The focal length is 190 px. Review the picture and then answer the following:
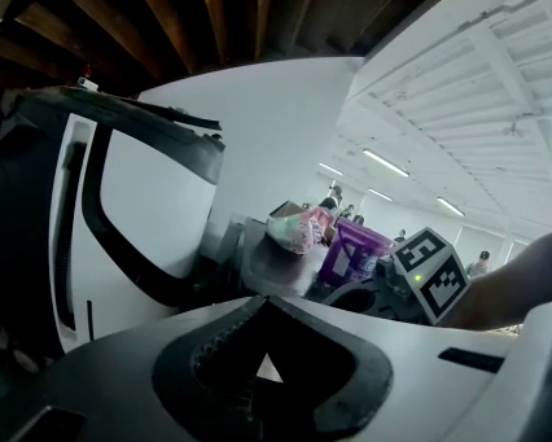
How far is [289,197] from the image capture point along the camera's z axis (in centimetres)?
180.6

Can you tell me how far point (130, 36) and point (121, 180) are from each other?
3.933 ft

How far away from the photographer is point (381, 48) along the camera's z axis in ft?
3.76

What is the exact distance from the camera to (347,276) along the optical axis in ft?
1.64

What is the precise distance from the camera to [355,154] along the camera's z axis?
414.1 centimetres

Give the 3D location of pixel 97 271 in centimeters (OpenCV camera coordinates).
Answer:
(-41.4, 13.1, 35.7)

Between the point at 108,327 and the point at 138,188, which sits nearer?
the point at 138,188

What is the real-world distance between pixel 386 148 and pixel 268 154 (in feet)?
9.46

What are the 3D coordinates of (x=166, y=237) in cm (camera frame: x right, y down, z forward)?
(-26.6, 4.5, 43.9)

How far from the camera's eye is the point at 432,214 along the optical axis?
4.76 m

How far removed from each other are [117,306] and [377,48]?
2.27 metres

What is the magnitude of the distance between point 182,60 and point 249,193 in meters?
1.23

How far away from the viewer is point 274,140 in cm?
161.4

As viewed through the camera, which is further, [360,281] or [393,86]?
[393,86]

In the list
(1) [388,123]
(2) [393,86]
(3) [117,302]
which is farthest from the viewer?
(1) [388,123]

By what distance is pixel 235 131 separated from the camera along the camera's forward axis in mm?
1530

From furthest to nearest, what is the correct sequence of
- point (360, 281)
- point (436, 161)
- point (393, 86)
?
point (436, 161)
point (393, 86)
point (360, 281)

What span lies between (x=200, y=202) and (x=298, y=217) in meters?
0.31

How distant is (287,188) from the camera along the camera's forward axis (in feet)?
5.82

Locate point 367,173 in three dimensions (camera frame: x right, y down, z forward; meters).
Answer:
(2.341, -1.184, 4.669)

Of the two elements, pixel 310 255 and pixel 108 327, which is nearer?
pixel 108 327

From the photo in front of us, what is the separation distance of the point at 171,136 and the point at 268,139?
1.34 meters

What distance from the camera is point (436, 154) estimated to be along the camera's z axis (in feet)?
8.52
